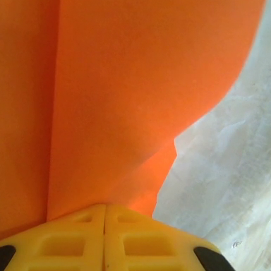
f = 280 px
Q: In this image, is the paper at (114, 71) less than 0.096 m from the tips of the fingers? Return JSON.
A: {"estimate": true}
